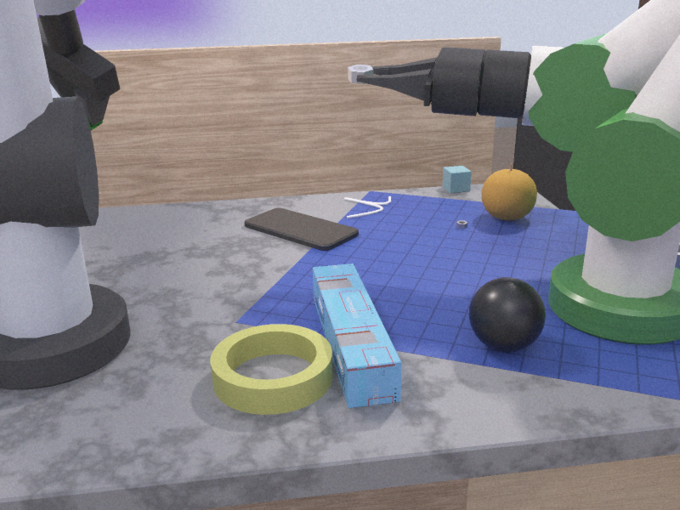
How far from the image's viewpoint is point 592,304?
2.043 feet

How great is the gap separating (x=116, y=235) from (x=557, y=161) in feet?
4.340

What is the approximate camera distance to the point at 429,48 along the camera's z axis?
114.2cm

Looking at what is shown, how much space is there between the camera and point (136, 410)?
0.542 metres

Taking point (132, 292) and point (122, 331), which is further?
point (132, 292)

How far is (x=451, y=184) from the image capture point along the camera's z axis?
101.9cm

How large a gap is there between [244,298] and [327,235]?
17.8 centimetres

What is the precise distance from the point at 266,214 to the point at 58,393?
16.68 inches

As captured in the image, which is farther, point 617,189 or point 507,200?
point 507,200

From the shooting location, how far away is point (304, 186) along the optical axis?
1.208 m

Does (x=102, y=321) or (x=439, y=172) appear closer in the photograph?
(x=102, y=321)

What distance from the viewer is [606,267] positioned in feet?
2.072

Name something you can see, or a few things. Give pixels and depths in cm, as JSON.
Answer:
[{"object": "box", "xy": [356, 337], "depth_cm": 56.5}, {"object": "nut", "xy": [359, 71], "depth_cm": 74.8}, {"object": "phone", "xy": [302, 229], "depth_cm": 87.8}]

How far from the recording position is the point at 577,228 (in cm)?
88.5

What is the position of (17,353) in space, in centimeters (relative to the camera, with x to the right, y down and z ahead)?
(-26.6, 8.1, 55.9)

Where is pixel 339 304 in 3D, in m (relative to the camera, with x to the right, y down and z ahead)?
(0.000, 0.045, 0.619)

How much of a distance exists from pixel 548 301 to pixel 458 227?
22.6 cm

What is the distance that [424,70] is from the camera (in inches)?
28.60
